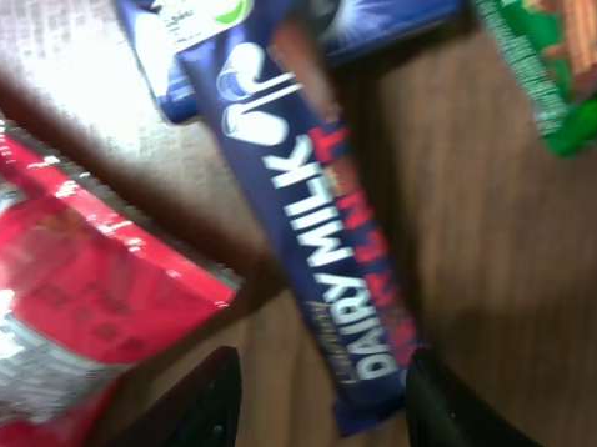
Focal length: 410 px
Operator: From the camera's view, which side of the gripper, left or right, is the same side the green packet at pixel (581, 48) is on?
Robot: right
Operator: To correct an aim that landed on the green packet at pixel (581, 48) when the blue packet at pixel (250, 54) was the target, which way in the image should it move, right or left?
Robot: left
